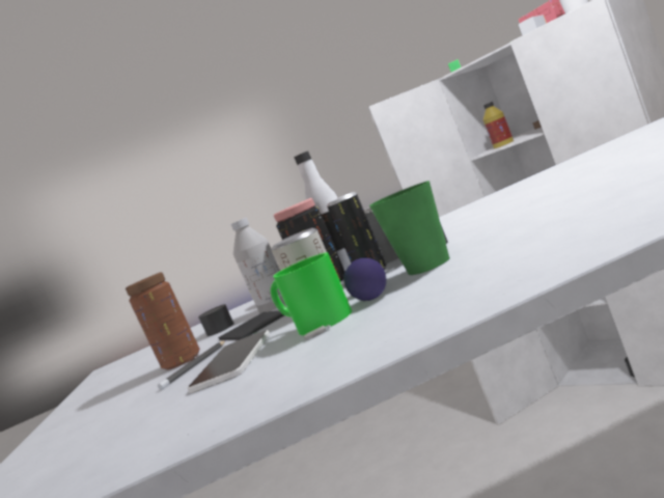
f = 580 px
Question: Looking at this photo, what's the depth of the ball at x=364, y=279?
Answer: About 73.6 centimetres

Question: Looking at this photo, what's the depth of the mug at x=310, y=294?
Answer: About 71.2 centimetres

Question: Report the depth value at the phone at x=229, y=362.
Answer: About 72.0 centimetres

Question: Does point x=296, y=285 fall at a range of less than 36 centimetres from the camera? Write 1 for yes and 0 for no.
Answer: 0

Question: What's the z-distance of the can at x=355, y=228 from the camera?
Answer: About 90.7 centimetres

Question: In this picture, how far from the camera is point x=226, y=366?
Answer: About 70.6 centimetres

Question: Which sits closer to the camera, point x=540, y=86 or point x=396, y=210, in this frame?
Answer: Point x=396, y=210

